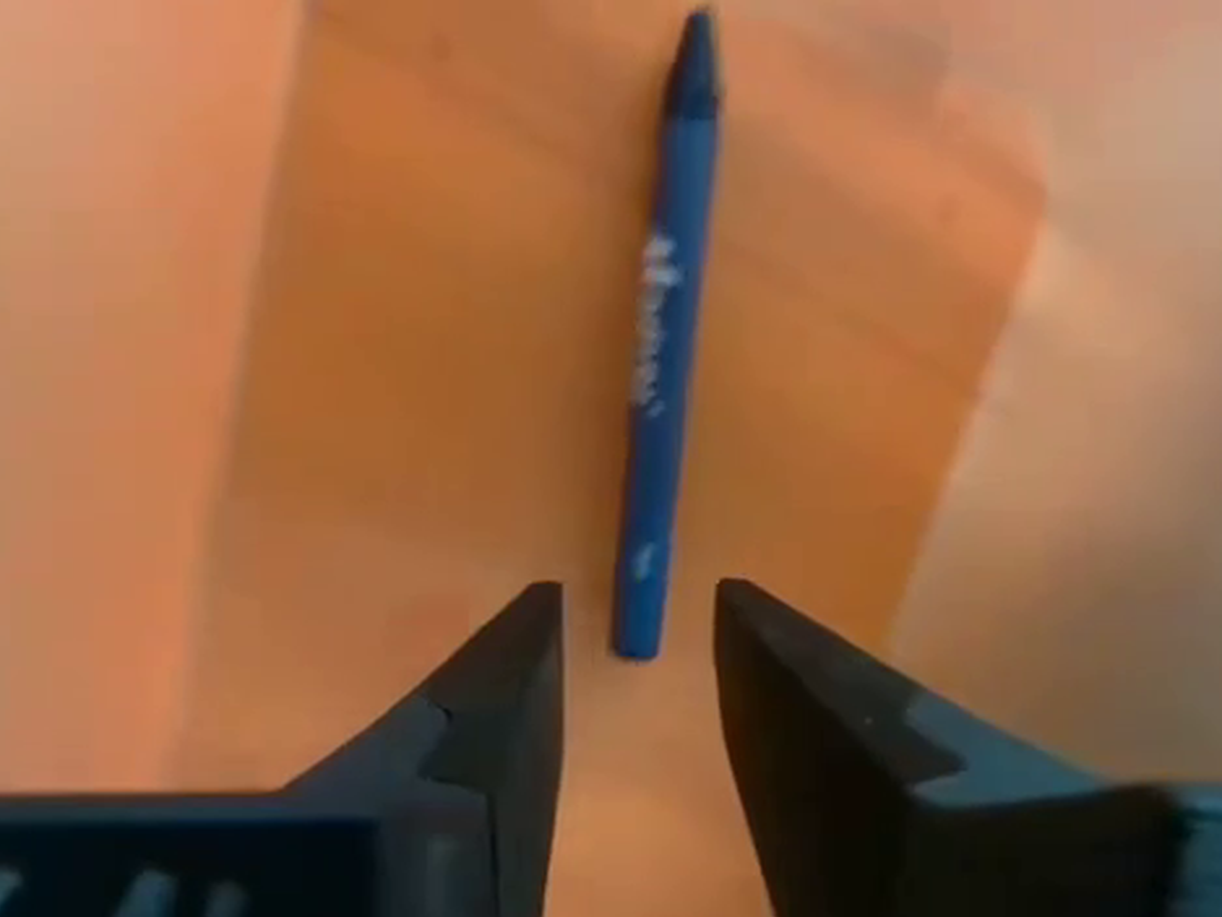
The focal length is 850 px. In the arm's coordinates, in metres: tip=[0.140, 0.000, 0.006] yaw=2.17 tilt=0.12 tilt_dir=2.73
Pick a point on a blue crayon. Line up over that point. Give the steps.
Blue crayon: pixel (670, 287)
Where the gripper would land: (629, 561)
Error right in the image ≈ 0.005 m
Error up in the image ≈ 0.039 m
Image right, in the arm's axes = (cos(yaw), sin(yaw)) = (cos(2.17), sin(2.17)) = (-0.564, 0.826)
Image up, in the arm's axes = (-sin(yaw), cos(yaw)) = (-0.826, -0.564)
Move = error right * image right + error up * image up = 0.005 * (-0.564, 0.826) + 0.039 * (-0.826, -0.564) = (-0.035, -0.018) m
New position = tip + move = (0.140, 0.000) + (-0.035, -0.018) = (0.105, -0.018) m
Length of the move = sqrt((-0.035)^2 + (-0.018)^2) = 0.039 m
Already lined up (within 0.02 m)? 0.039 >= 0.02, so no
